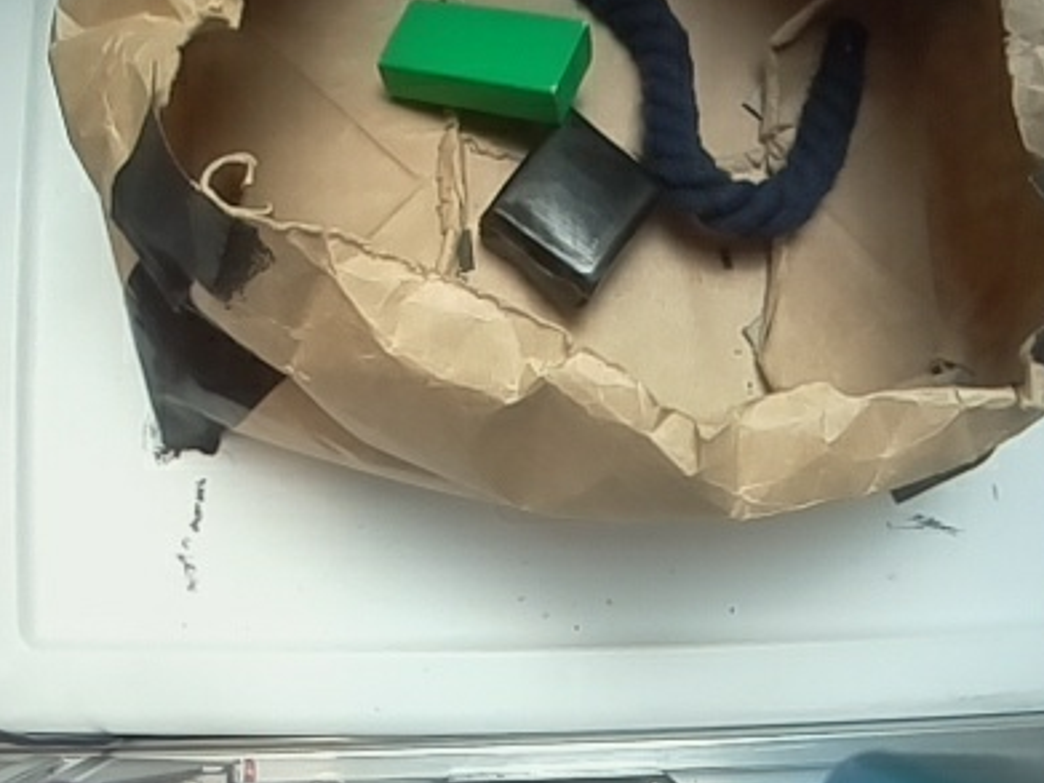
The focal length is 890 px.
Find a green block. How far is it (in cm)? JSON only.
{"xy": [481, 60], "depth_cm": 26.9}
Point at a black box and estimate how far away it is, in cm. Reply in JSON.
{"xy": [572, 217], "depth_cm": 27.0}
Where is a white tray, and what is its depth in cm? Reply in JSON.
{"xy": [567, 597], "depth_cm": 28.4}
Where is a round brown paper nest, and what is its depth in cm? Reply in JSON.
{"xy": [513, 420], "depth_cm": 17.9}
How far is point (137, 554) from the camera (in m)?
0.290
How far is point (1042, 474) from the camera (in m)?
0.282
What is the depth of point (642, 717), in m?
0.281
